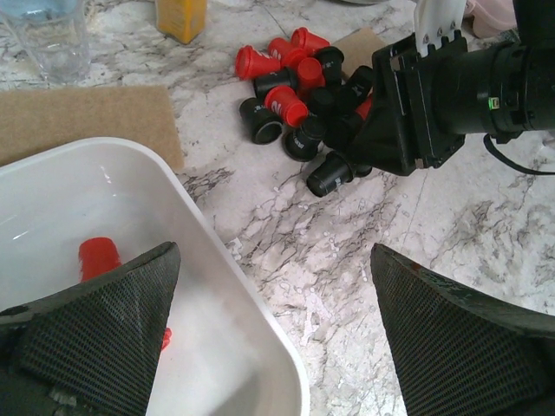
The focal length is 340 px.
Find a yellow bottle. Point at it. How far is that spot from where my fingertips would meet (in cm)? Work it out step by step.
Where the fingertips would meet: pixel (262, 250), depth ~ 15.0 cm
Yellow bottle: pixel (179, 17), depth ~ 35.2 cm
Ahead = object depth - fingertip depth = 35.2 - 15.0 = 20.2 cm
Right of the fingertips ~ -9.6 cm
Down from the fingertips ~ -21.9 cm
Total distance = sqrt(ahead**2 + right**2 + down**2) = sqrt(20.2**2 + (-9.6)**2 + (-21.9)**2) = 31.3 cm
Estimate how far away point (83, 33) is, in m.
0.314
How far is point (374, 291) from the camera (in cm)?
31.3
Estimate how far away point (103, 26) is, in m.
0.365
